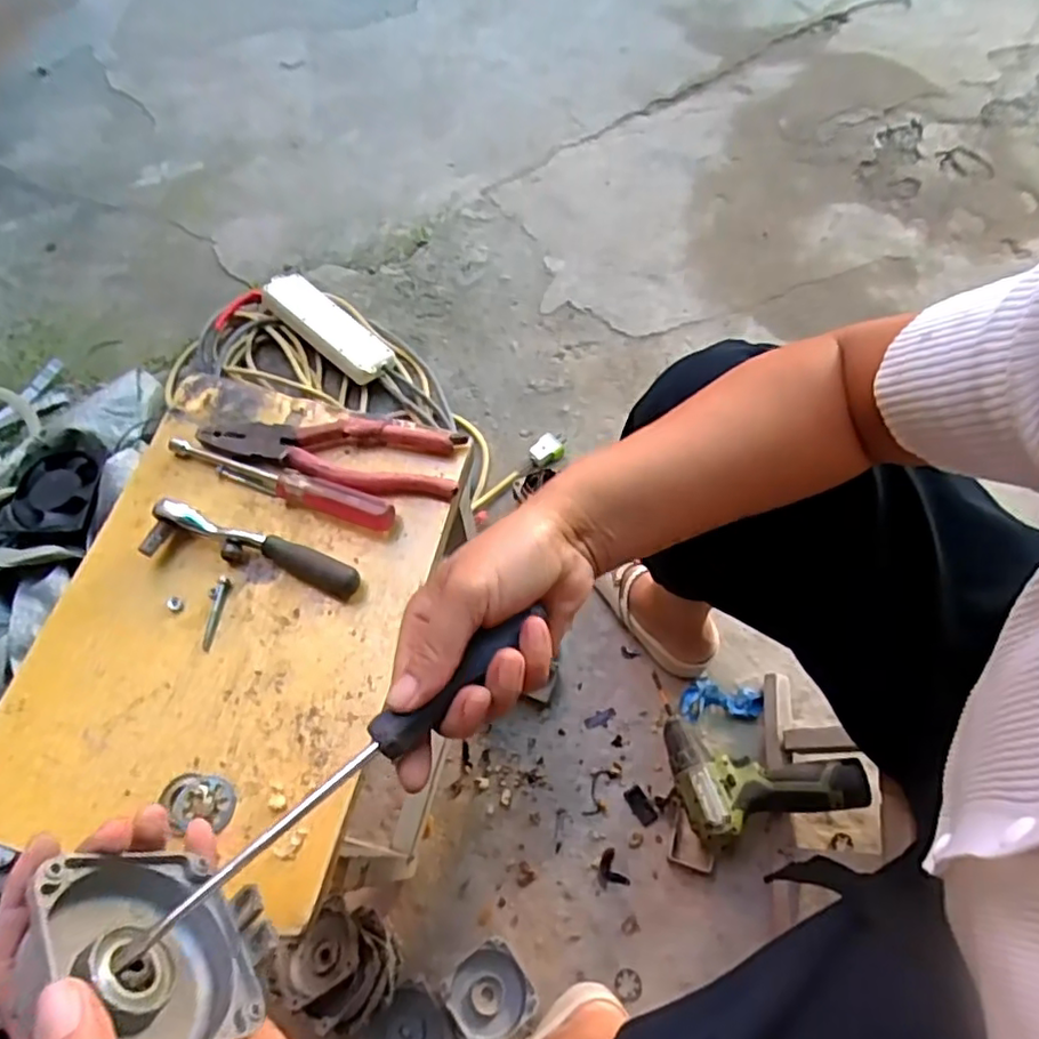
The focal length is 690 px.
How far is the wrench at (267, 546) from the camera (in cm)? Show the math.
Edges: (148, 533), (361, 582)
Actual span across the line of sight ≈ 14.8 cm
Span in pixels = √((361 - 148)² + (582 - 533)²) = 219 px
Distance = focal length · actual span / span in pixels = 690 · 14.8 / 219 = 46.6 cm
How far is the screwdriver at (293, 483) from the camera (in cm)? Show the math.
Edges: (171, 452), (396, 521)
Actual span across the line of sight ≈ 16.5 cm
Span in pixels = √((396 - 171)² + (521 - 452)²) = 235 px
Distance = focal length · actual span / span in pixels = 690 · 16.5 / 235 = 48.4 cm
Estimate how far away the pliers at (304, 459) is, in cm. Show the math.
Edges: (196, 434), (454, 482)
Actual span across the line of sight ≈ 18.9 cm
Span in pixels = √((454 - 196)² + (482 - 434)²) = 262 px
Distance = focal length · actual span / span in pixels = 690 · 18.9 / 262 = 49.8 cm
